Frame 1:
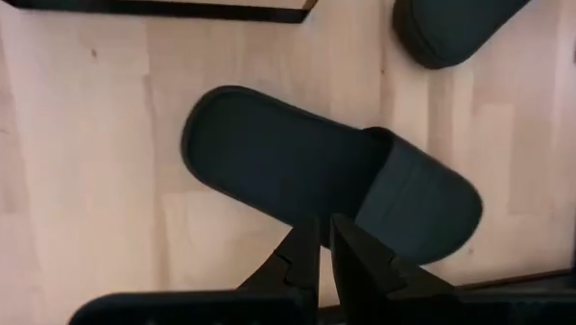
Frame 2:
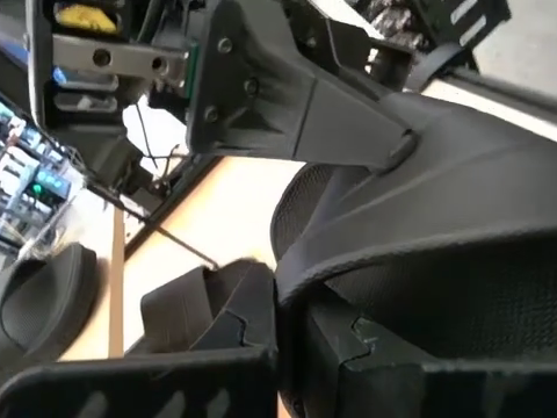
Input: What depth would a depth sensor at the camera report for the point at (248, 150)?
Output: roughly 13.3 centimeters
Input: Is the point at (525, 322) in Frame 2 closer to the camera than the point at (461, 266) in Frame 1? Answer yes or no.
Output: yes
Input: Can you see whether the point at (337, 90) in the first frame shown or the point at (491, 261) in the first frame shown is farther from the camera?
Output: the point at (491, 261) in the first frame shown
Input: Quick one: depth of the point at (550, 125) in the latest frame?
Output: roughly 27.4 centimeters
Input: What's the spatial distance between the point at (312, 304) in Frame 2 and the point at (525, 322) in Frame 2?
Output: roughly 8.5 centimeters
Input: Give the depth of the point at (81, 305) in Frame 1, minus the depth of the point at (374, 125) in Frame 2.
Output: 12.8 centimeters
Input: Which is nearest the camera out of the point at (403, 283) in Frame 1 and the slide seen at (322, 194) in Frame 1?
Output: the point at (403, 283) in Frame 1
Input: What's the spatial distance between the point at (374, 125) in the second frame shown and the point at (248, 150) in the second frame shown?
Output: roughly 4.3 centimeters
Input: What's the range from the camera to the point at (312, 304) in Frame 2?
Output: roughly 8.0 centimeters
